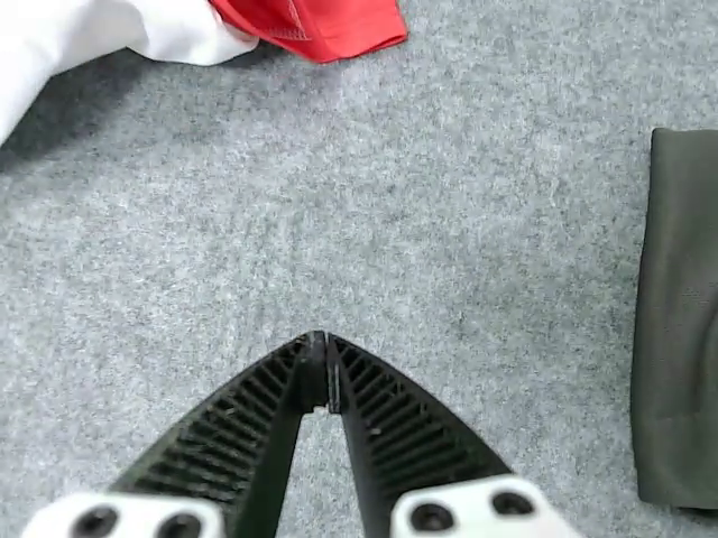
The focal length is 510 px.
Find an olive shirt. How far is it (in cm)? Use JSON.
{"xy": [679, 337], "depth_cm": 21.7}
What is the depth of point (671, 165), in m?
0.23
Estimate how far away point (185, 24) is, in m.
0.22
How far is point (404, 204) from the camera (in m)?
0.24
